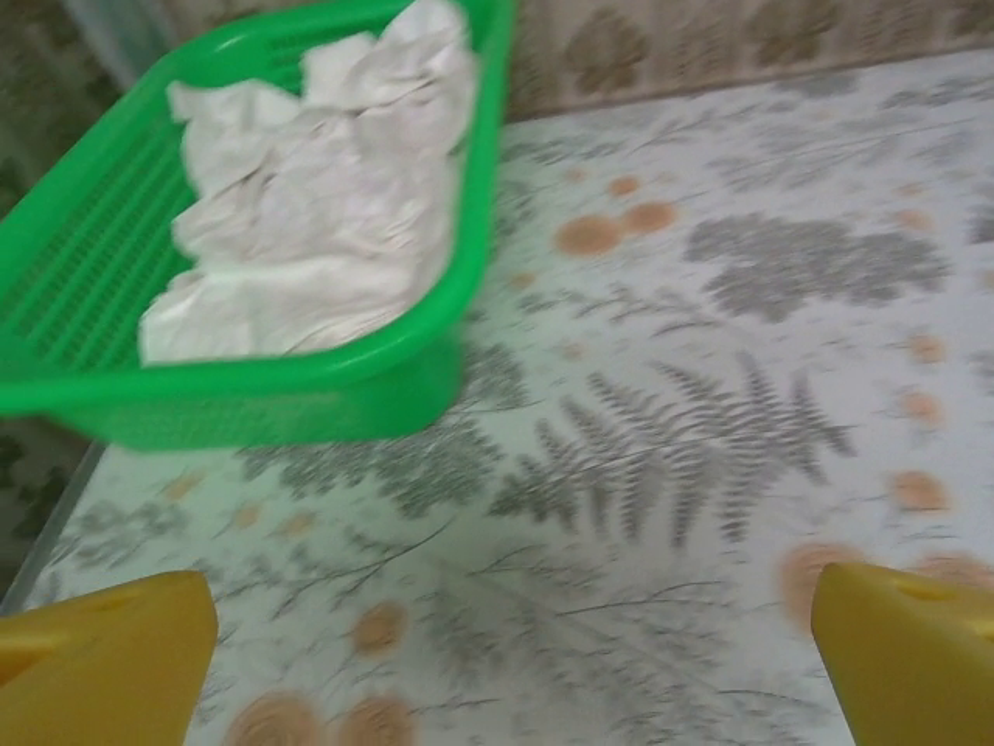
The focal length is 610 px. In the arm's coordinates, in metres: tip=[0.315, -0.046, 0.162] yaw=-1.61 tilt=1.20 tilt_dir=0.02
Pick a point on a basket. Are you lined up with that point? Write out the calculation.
Basket: at (87, 255)
Where the gripper would land if it went straight down: below the picture
Offset right in the picture ≈ -0.255 m
Offset up in the picture ≈ 0.243 m
Picture right, in the arm's axes = (cos(yaw), sin(yaw)) = (cos(-1.61), sin(-1.61)) = (-0.039, -0.999)
Picture up, in the arm's axes = (-sin(yaw), cos(yaw)) = (0.999, -0.039)
Move = offset right × picture right + offset up × picture up = -0.255 × (-0.039, -0.999) + 0.243 × (0.999, -0.039) = (0.253, 0.245) m
New position = tip + move = (0.315, -0.046) + (0.253, 0.245) = (0.568, 0.199) m
Distance to move = √(0.253² + 0.245²) = 0.352 m
Lined up (within 0.02 m)? 0.352 ≥ 0.02, so no
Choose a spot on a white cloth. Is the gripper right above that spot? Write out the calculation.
White cloth: at (316, 233)
Where the gripper would land if it went straight down: below the picture
Offset right in the picture ≈ -0.146 m
Offset up in the picture ≈ 0.298 m
Picture right, in the arm's axes = (cos(yaw), sin(yaw)) = (cos(-1.61), sin(-1.61)) = (-0.039, -0.999)
Picture up, in the arm's axes = (-sin(yaw), cos(yaw)) = (0.999, -0.039)
Move = offset right × picture right + offset up × picture up = -0.146 × (-0.039, -0.999) + 0.298 × (0.999, -0.039) = (0.303, 0.134) m
New position = tip + move = (0.315, -0.046) + (0.303, 0.134) = (0.618, 0.088) m
Distance to move = √(0.303² + 0.134²) = 0.331 m
Lined up (within 0.02 m)? 0.331 ≥ 0.02, so no
